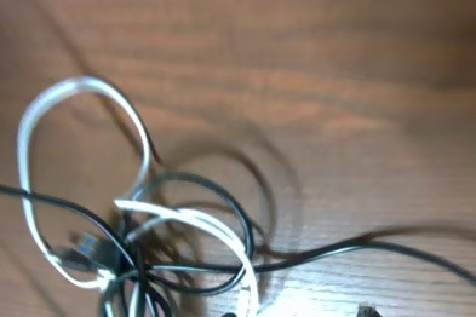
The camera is 222 mm above the table.
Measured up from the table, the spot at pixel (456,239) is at 0 mm.
